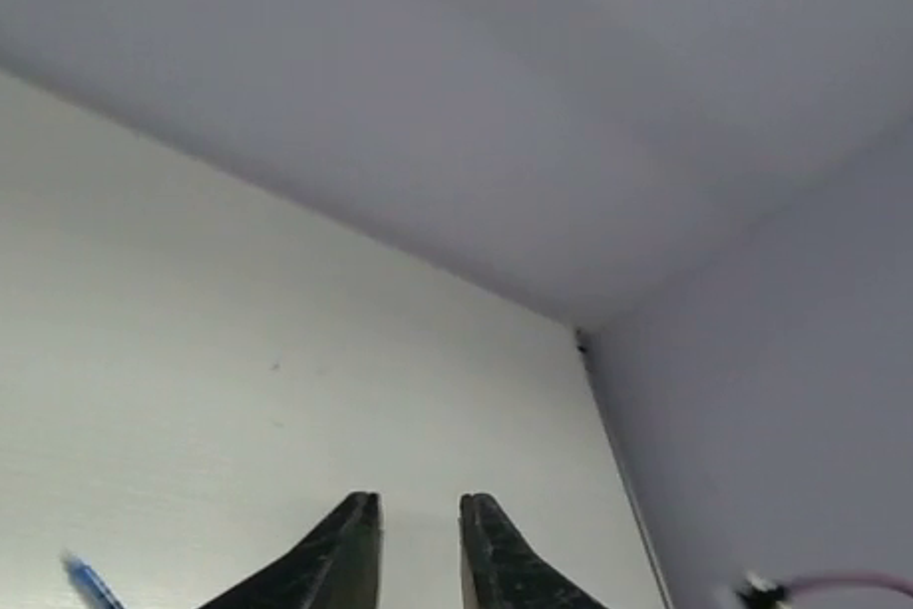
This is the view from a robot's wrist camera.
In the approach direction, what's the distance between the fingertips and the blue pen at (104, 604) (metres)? 0.104 m
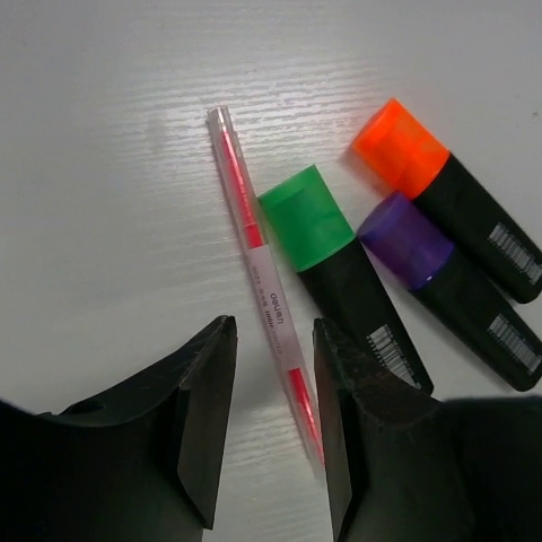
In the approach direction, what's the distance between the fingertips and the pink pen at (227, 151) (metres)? 0.060 m
